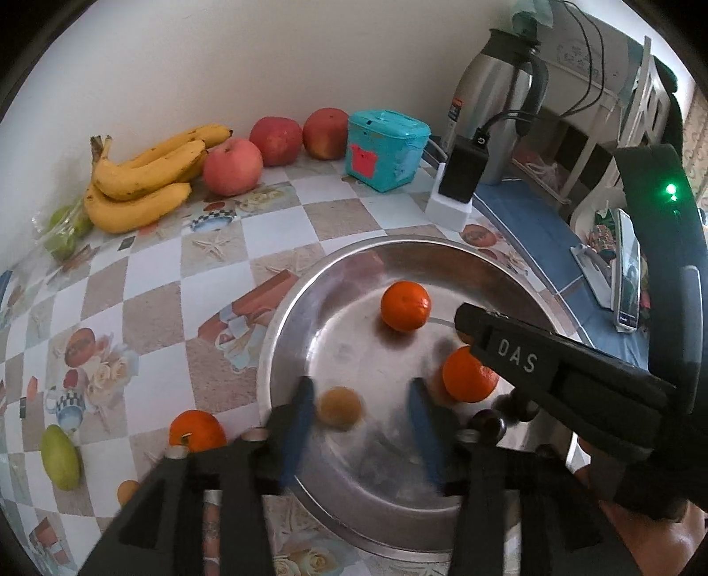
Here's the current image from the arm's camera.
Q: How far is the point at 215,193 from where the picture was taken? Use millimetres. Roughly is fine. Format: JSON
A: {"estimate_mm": 266}
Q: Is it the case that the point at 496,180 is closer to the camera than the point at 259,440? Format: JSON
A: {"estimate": false}
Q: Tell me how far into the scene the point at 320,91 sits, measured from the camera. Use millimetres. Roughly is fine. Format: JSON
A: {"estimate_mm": 317}
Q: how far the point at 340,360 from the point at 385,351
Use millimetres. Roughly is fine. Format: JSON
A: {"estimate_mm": 34}
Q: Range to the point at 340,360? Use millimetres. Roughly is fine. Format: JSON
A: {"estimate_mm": 186}
